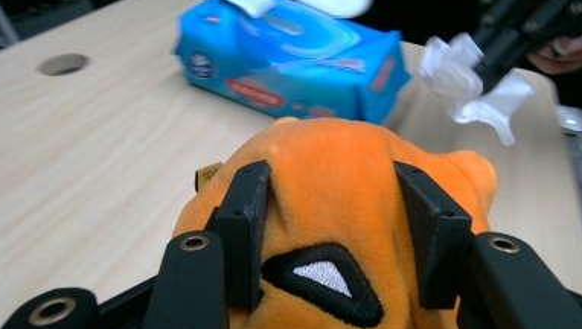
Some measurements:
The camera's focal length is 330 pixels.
[request] The spot at (273, 104) is how far from the camera?
a) 19.3 cm
b) 45.9 cm
c) 29.8 cm
d) 70.8 cm
[reply] c
[request] In this image, which is closer: the spot at (76, 26) or the spot at (383, 150)?
a) the spot at (383, 150)
b) the spot at (76, 26)
[reply] a
[request] I'd like the distance from the camera to the spot at (20, 156).
a) 49.9 cm
b) 27.1 cm
[reply] b
[request] how far away is the spot at (436, 297) from the camera in this shot
a) 5.2 cm
b) 3.6 cm
c) 7.6 cm
[reply] c
[request] Let me know the depth of the spot at (398, 73).
a) 13.4 cm
b) 31.5 cm
c) 20.5 cm
d) 48.2 cm
[reply] b
[request] What's the distance between the spot at (175, 131) and the spot at (273, 104)?
a) 9.0 cm
b) 20.9 cm
c) 13.8 cm
[reply] a
[request] Find the real distance, not the image one, between the spot at (383, 150) and the spot at (20, 156).
a) 62.9 cm
b) 43.4 cm
c) 20.7 cm
d) 30.0 cm
[reply] d
